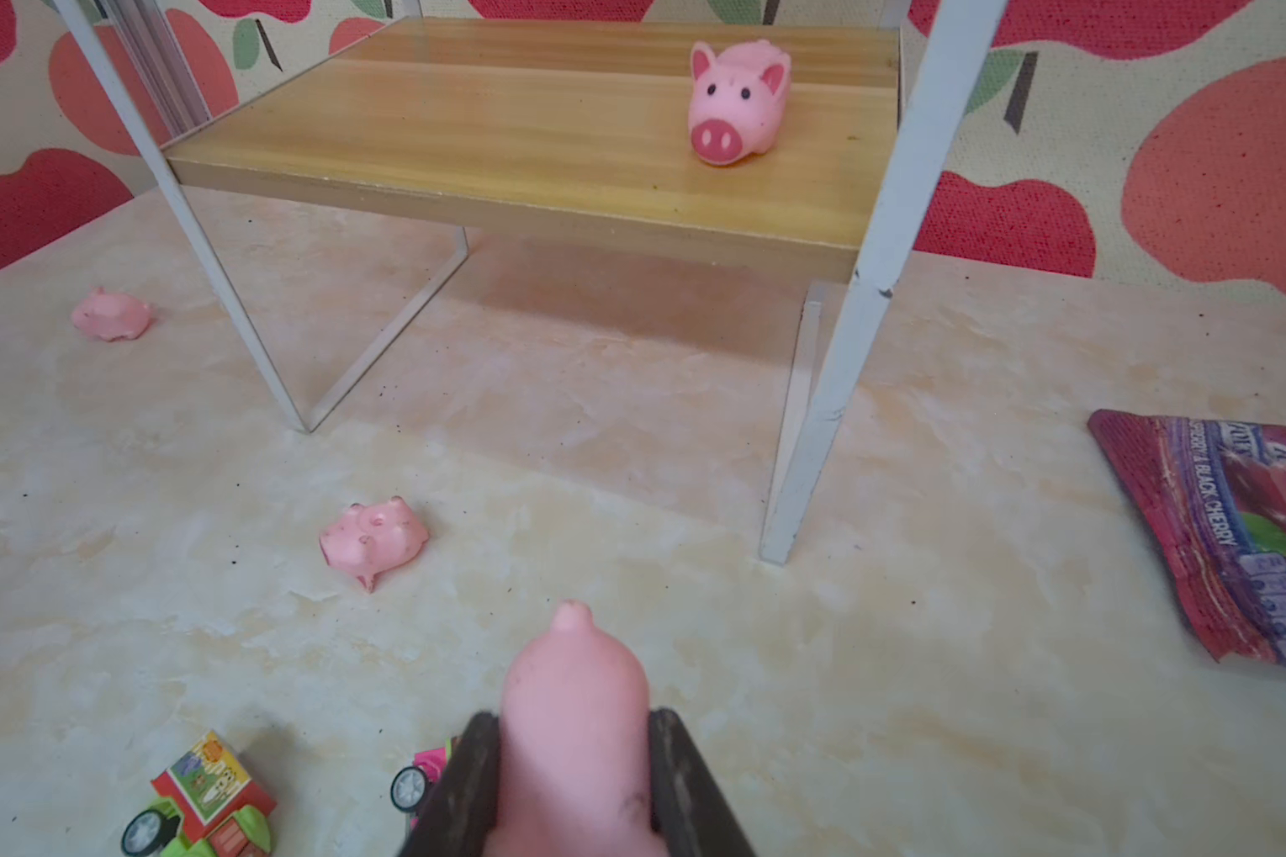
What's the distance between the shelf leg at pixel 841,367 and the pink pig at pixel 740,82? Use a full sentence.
The segment joining the shelf leg at pixel 841,367 and the pink pig at pixel 740,82 has a length of 3.5 in.
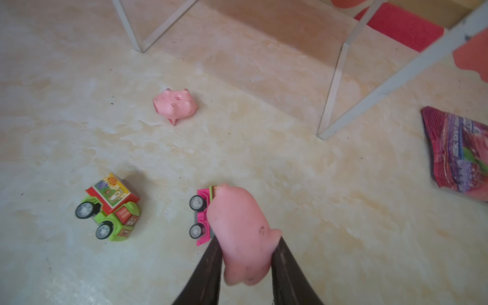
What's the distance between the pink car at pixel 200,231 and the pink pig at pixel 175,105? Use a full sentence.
The segment joining the pink car at pixel 200,231 and the pink pig at pixel 175,105 has a length of 5.0 in.
